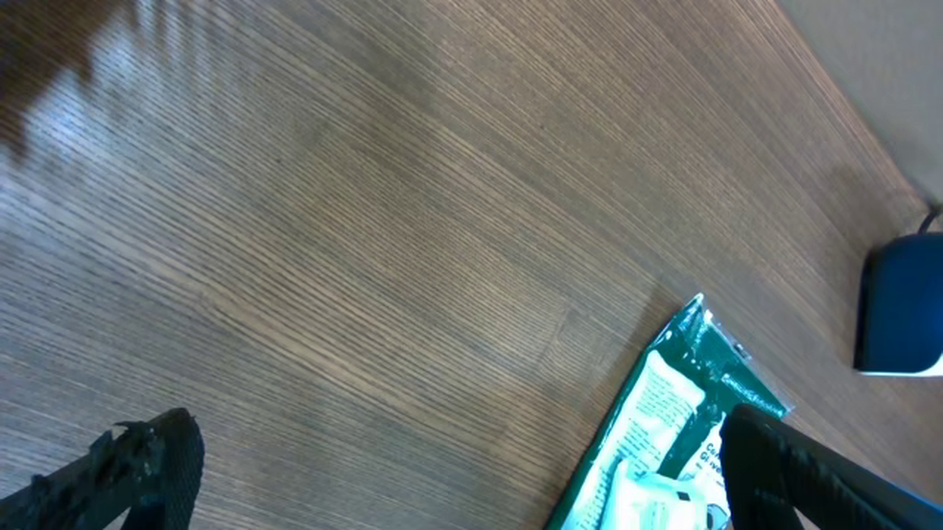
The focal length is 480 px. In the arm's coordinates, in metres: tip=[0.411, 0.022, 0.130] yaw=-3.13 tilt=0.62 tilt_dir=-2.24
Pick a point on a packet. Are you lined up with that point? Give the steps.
Packet: pixel (693, 377)
Where the gripper would land if lowered straight down: (348, 338)
Gap right in the picture ≈ 0.219 m
Gap up in the picture ≈ -0.036 m
Picture right, in the arm's axes = (cos(yaw), sin(yaw)) = (cos(-3.13), sin(-3.13)) = (-1.000, -0.012)
Picture up, in the arm's axes = (-sin(yaw), cos(yaw)) = (0.012, -1.000)
Move = gap right * picture right + gap up * picture up = 0.219 * (-1.000, -0.012) + (-0.036) * (0.012, -1.000) = (-0.219, 0.033) m
Goal = tip + move = (0.411, 0.022) + (-0.219, 0.033) = (0.192, 0.055) m
Length of the move = sqrt((-0.219)^2 + 0.033^2) = 0.221 m
Lined up (within 0.02 m)? 0.221 >= 0.02, so no
